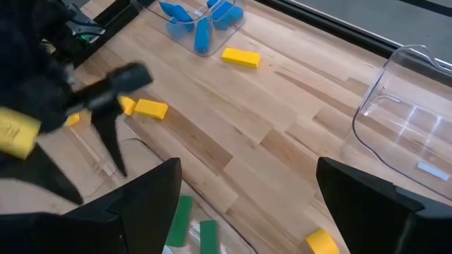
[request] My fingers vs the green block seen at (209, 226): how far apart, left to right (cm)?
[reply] With respect to the gripper tips, the lateral displacement of the green block seen at (209, 226) is 4.4cm to the left.
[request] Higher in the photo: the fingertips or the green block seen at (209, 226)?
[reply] In the photo, the fingertips appear higher than the green block seen at (209, 226).
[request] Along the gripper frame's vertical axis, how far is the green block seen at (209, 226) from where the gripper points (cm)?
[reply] In the end effector frame, the vertical misalignment between the approach axis and the green block seen at (209, 226) is 20.8cm down.
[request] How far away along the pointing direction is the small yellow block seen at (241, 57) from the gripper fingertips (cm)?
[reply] The along-axis distance from the fingertips to the small yellow block seen at (241, 57) works out to 39.1cm.
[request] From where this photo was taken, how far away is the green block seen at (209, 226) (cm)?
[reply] The range from the camera to the green block seen at (209, 226) is 34.9cm.
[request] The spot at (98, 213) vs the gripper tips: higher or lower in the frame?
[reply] In the frame, the spot at (98, 213) appears lower than the gripper tips.
